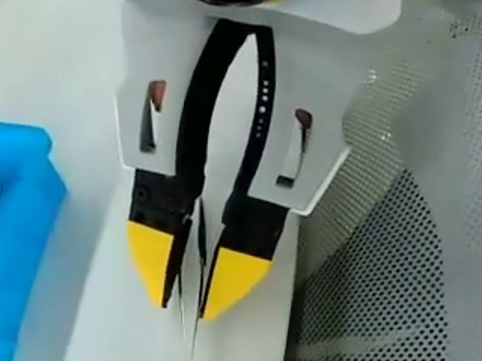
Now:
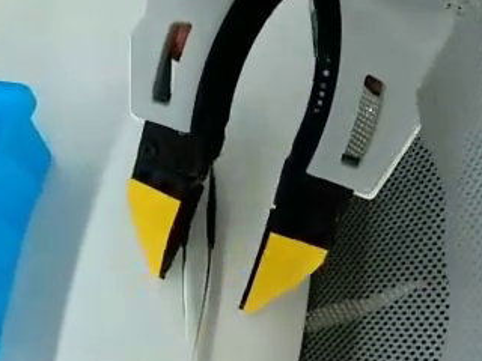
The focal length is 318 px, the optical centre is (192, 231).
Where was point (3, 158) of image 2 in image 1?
[25, 190]
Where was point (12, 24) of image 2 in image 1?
[30, 67]
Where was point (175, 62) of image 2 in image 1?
[156, 114]
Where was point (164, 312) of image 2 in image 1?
[159, 323]
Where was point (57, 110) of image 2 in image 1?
[71, 150]
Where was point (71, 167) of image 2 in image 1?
[82, 201]
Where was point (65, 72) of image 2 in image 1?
[77, 115]
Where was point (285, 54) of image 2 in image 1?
hidden
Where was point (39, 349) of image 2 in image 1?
[51, 353]
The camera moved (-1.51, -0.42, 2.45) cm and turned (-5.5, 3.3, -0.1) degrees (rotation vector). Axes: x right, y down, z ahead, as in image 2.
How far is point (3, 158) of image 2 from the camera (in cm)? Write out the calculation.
Same point in image 1: (25, 190)
Lens distortion: too large to triangulate
Depth by eye ≈ 11.1 cm
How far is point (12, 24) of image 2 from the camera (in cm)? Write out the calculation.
Same point in image 1: (30, 67)
Lens distortion: too large to triangulate
Depth by eye ≈ 18.3 cm
